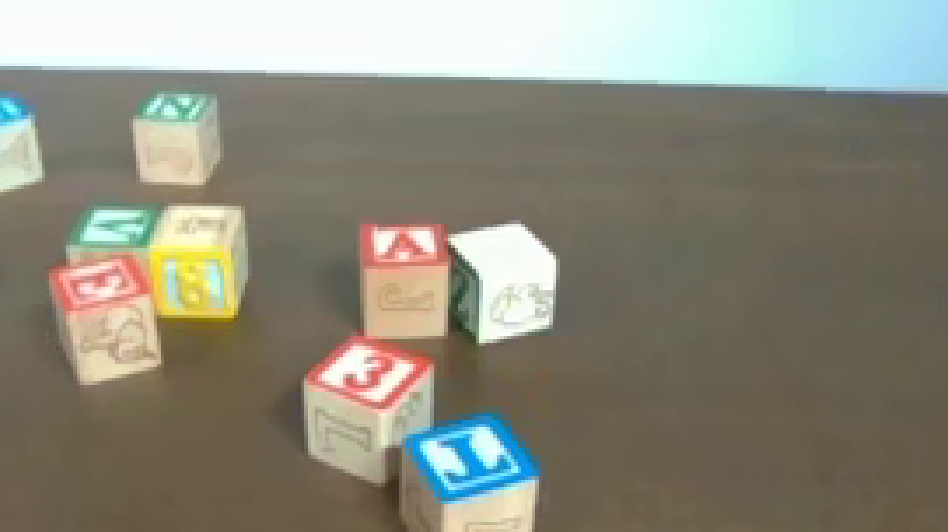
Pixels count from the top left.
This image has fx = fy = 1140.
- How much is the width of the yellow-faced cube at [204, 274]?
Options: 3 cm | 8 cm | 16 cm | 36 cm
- 3 cm
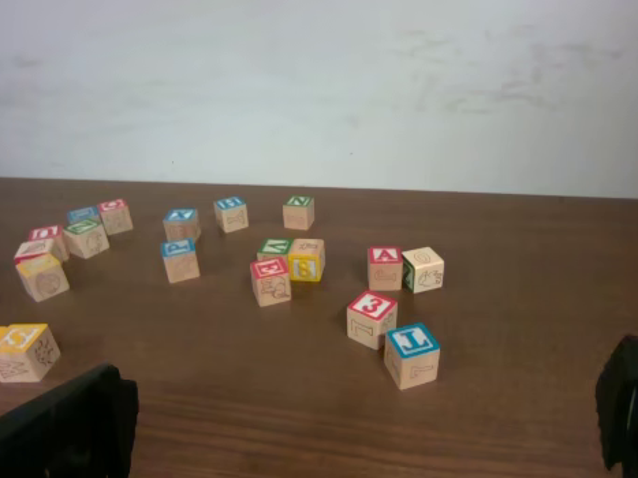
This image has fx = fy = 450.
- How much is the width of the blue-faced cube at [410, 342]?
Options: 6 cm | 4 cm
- 4 cm
